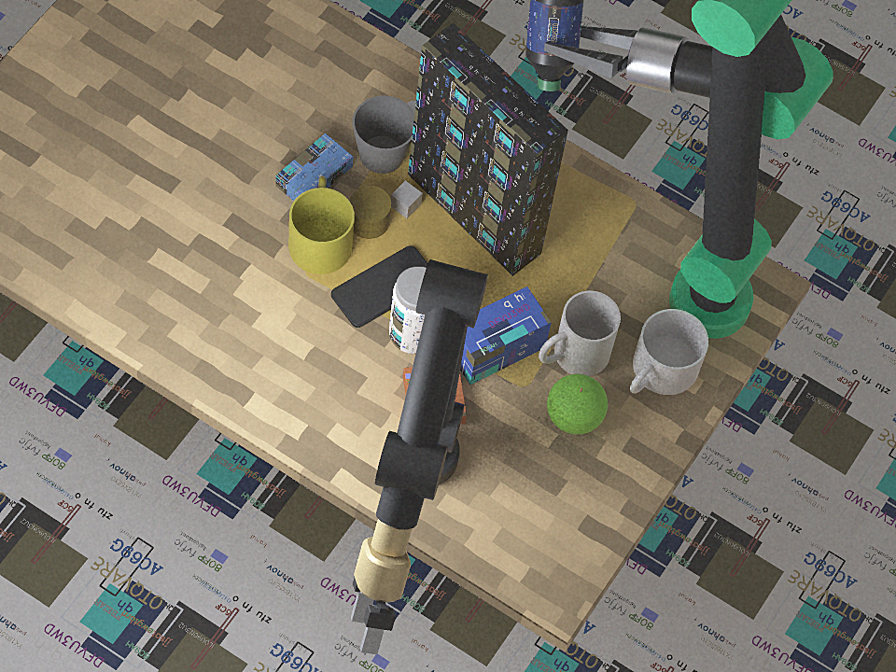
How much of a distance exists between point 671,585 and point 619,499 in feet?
2.586

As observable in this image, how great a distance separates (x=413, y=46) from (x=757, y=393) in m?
0.913

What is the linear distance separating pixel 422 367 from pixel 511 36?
177.6 cm

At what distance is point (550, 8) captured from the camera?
3025 millimetres

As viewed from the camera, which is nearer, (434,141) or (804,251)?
(434,141)

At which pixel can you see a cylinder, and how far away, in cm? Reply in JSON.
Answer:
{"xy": [371, 211], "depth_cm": 331.4}

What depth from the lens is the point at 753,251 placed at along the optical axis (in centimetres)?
319.3

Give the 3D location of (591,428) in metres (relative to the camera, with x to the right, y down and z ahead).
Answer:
(0.191, 0.124, 3.194)

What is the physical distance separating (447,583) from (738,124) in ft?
4.072

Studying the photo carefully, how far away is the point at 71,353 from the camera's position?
406.0cm

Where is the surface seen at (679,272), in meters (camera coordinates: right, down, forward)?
(0.321, -0.089, 3.323)

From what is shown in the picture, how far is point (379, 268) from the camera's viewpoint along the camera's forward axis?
3.319 metres

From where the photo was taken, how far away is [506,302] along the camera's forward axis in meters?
3.230

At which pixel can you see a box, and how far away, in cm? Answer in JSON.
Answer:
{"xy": [315, 167], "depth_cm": 336.2}

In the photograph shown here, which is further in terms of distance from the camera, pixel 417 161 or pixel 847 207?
pixel 847 207

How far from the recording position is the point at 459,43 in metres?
3.123

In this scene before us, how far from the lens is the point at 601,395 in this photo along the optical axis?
10.462ft

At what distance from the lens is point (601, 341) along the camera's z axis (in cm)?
318.3

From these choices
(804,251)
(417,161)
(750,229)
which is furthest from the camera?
(804,251)
